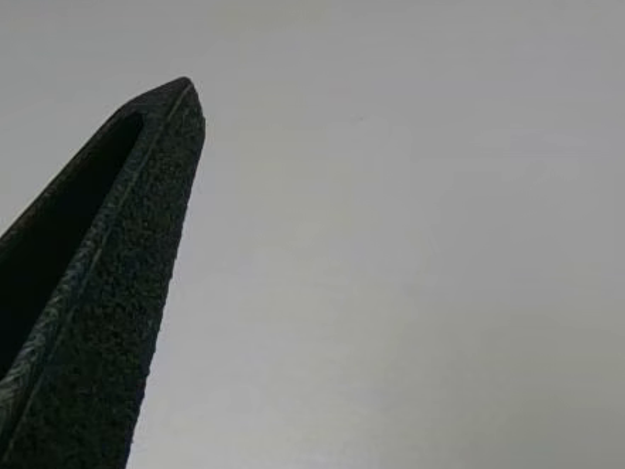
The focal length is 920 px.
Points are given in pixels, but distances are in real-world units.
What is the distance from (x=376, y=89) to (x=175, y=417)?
0.142 metres

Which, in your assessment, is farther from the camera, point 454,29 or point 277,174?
point 454,29

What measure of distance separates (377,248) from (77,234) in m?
0.193

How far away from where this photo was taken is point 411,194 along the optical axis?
30.2cm

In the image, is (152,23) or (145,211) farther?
(152,23)

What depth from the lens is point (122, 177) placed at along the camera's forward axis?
105mm

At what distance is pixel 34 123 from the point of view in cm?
36.1

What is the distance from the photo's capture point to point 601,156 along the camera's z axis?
29.8 cm

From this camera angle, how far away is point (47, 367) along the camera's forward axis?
0.281ft

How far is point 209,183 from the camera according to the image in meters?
0.322

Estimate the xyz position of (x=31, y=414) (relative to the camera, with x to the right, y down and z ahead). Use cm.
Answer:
(-2.2, 1.4, 8.3)

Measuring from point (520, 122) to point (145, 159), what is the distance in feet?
0.752

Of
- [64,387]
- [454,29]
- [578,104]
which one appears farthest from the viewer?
[454,29]

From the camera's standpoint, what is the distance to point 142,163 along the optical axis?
0.350ft

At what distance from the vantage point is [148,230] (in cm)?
10.8

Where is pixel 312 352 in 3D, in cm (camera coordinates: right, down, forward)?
(0.1, 3.2, 26.8)

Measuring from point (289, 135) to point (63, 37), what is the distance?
0.406ft

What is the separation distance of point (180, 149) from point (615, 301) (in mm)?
177

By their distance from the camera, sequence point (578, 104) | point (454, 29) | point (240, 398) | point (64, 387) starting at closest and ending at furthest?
1. point (64, 387)
2. point (240, 398)
3. point (578, 104)
4. point (454, 29)

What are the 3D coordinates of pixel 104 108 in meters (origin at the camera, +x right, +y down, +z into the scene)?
(-0.075, -0.048, 0.359)

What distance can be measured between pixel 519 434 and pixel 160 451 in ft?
0.305

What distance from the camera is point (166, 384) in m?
0.270

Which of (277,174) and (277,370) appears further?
(277,174)
